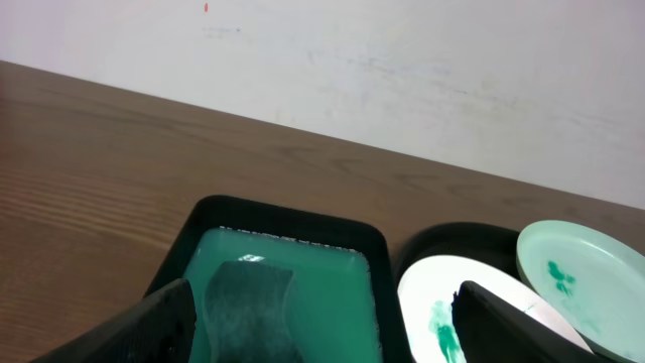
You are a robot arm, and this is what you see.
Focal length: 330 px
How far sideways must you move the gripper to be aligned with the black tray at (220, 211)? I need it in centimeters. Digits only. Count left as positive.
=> 10.5
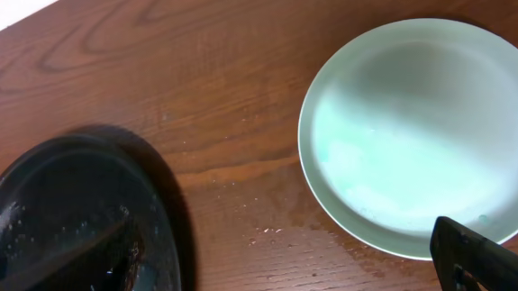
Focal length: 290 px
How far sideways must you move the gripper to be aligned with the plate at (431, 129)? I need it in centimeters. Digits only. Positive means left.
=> -12.3
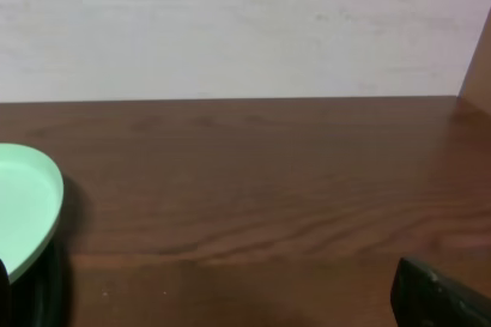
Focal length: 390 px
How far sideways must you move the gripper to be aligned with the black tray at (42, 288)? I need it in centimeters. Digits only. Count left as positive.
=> 11.0
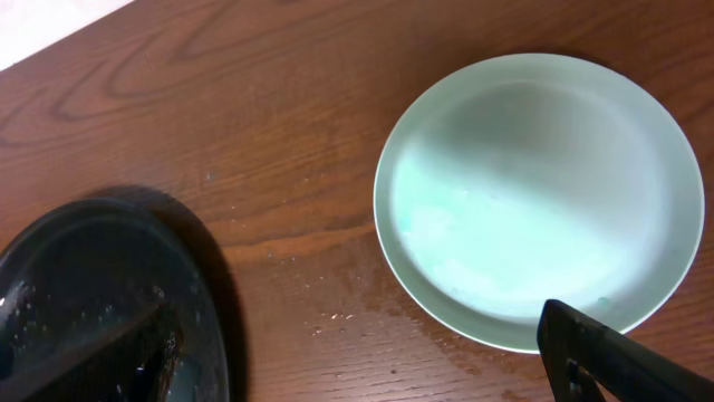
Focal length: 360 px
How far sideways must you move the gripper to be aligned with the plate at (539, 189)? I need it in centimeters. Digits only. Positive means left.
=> -12.3
